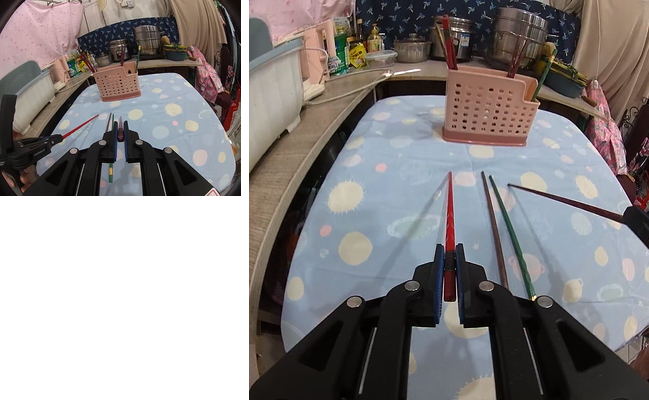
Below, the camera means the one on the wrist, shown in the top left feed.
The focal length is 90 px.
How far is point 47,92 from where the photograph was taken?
41.2cm

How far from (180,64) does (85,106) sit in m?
0.788

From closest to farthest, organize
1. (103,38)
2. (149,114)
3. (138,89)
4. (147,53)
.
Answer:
(149,114) < (138,89) < (147,53) < (103,38)

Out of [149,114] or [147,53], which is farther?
[147,53]

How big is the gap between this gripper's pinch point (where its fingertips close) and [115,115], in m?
0.220

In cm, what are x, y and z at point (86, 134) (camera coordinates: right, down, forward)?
(-11.9, 11.5, 29.8)

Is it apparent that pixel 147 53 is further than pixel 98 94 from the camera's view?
Yes

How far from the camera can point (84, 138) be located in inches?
11.21

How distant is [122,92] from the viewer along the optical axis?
0.413m

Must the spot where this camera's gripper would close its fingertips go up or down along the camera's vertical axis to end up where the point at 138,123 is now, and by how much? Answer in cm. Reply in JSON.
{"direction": "down", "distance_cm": 3.6}

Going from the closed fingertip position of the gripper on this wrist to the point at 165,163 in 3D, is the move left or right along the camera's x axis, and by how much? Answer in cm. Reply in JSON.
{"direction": "right", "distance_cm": 3.1}

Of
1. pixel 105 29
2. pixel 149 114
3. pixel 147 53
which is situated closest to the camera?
pixel 149 114

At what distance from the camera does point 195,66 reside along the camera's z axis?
0.689 metres

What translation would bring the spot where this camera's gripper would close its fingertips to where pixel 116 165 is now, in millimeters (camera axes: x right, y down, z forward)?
(-14, 123, 63)

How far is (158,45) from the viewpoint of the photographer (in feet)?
2.530

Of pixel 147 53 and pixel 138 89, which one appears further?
pixel 147 53

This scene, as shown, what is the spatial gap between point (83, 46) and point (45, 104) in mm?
1161

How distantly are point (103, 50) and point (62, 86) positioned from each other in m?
0.893

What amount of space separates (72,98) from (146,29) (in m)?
0.885

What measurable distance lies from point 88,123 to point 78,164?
307 millimetres

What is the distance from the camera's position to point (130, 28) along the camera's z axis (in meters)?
0.947

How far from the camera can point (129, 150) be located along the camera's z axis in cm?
6.7

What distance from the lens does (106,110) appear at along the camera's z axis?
38.5 cm

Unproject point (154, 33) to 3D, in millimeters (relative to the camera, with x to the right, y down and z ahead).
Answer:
(326, -659, 689)

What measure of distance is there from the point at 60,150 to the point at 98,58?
942mm

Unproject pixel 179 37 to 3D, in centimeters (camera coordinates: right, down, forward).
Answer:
(74.8, -82.7, 81.2)

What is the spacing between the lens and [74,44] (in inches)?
42.55
